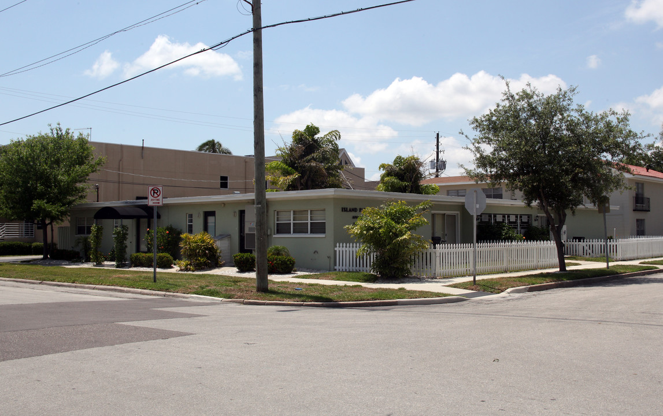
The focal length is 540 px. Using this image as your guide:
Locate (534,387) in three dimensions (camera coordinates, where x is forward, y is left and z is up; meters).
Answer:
(5.50, -2.06, -1.82)

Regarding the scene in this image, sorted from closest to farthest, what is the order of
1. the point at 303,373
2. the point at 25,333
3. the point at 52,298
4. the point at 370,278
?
the point at 303,373 → the point at 25,333 → the point at 52,298 → the point at 370,278

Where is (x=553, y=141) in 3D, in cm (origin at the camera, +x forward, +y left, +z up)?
(1809, -738, 222)

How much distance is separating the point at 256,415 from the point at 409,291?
9.80 metres

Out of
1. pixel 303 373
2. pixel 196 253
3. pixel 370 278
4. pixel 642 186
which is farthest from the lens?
pixel 642 186

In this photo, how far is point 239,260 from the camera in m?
20.0

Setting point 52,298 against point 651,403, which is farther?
point 52,298

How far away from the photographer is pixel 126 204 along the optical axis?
25.5 metres

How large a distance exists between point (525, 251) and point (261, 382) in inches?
704

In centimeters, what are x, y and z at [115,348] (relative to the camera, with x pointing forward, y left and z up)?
(734, 291, -189)

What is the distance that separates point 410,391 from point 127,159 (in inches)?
1590

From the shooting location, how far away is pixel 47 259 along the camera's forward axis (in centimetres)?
2809

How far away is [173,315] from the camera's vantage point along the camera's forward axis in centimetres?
1066

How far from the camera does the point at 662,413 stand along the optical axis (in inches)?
187

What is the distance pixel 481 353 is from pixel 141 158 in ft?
130

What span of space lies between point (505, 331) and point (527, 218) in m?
22.1

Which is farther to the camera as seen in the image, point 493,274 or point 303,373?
point 493,274

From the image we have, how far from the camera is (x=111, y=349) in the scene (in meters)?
7.27

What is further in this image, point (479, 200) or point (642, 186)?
point (642, 186)

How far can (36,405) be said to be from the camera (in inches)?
193

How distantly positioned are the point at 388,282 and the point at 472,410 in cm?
1201

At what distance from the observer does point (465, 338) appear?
26.9 feet

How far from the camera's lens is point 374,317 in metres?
10.6
